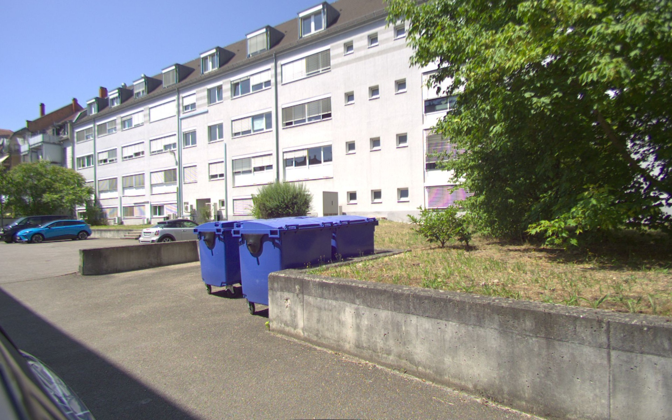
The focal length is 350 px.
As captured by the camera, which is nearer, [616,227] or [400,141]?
[616,227]

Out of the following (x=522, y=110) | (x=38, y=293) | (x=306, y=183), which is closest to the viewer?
(x=522, y=110)

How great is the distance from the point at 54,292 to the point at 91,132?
41.8 metres

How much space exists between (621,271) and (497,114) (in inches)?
94.8

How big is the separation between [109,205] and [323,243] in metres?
40.8

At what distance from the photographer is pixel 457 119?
544cm

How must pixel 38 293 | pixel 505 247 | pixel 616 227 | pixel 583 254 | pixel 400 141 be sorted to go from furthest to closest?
pixel 400 141
pixel 38 293
pixel 505 247
pixel 583 254
pixel 616 227

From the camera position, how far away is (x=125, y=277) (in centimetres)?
872

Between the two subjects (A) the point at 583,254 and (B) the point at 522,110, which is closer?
(B) the point at 522,110

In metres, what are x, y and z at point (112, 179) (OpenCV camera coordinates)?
(-23.68, -3.12, 37.85)

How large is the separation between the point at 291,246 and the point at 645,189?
15.4 ft

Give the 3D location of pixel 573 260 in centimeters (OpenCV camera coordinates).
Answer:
(321, 66, 461)

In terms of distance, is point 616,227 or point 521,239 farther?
point 521,239

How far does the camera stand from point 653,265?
13.0 feet

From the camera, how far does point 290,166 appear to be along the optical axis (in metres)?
26.4

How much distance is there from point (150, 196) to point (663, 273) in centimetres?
3684

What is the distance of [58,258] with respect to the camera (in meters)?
14.6

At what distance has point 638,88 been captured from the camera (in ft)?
12.0

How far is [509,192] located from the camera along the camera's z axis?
21.7ft

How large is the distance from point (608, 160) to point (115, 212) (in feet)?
140

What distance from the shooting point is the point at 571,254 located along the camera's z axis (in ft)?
16.7

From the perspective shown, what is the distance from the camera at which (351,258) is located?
5519mm

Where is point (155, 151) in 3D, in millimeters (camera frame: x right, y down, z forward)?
(-16852, -5395, 33530)
